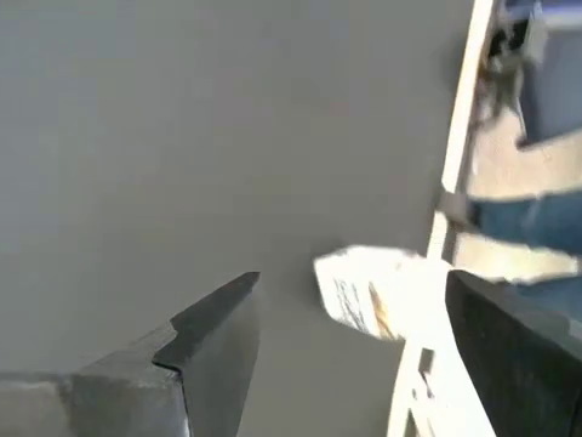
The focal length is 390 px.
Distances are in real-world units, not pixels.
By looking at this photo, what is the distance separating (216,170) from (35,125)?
0.105 metres

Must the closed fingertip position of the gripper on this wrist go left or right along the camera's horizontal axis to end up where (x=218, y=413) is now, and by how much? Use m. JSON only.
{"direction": "left", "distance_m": 0.031}

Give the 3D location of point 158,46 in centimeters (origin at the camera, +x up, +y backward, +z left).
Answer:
(11.0, -25.8, 8.5)

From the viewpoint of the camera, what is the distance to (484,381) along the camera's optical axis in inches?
3.23

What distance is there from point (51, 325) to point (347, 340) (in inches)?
7.93

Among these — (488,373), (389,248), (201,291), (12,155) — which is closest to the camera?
(488,373)

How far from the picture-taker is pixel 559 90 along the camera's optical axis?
32.47 inches

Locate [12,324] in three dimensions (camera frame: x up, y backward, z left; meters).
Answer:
(-0.059, -0.225, 0.154)

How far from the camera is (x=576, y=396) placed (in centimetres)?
5.5

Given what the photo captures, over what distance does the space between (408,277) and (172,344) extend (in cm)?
16.9

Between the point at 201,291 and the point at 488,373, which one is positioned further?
the point at 201,291

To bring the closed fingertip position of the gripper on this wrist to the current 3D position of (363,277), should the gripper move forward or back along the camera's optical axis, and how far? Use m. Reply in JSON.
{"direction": "forward", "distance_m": 0.125}

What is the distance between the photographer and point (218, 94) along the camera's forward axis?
0.272m

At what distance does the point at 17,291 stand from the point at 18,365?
4.1cm

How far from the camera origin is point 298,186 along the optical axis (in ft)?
0.968

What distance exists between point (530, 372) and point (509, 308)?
0.51 inches

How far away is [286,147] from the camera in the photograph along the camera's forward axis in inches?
11.50

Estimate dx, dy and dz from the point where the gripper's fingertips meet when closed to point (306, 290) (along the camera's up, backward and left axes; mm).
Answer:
(-34, -187, 5)

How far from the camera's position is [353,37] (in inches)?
12.47

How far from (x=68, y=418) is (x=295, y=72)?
11.34 inches

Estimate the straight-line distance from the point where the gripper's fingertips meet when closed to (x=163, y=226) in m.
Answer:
0.178

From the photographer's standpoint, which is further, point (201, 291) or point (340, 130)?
point (340, 130)

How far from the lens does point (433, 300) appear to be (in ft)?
0.685

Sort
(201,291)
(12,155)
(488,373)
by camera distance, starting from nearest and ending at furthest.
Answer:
(488,373), (12,155), (201,291)

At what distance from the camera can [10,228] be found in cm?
22.5

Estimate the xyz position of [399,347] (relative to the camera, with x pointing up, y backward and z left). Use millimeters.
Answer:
(-111, -331, -93)

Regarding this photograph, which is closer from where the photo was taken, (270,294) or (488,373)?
(488,373)
